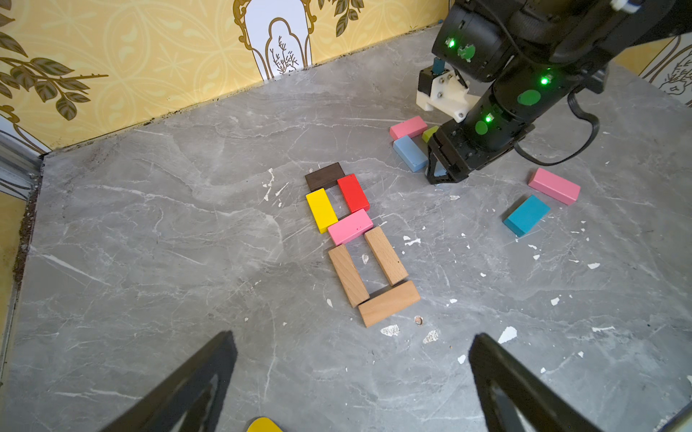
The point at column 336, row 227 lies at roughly 0.341 m from the camera.
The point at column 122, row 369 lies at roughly 0.286 m from the camera.
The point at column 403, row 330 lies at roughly 0.291 m from the camera.
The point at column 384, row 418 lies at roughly 0.254 m from the camera.
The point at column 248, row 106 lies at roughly 0.492 m from the camera.
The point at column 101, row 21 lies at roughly 0.377 m from the camera.
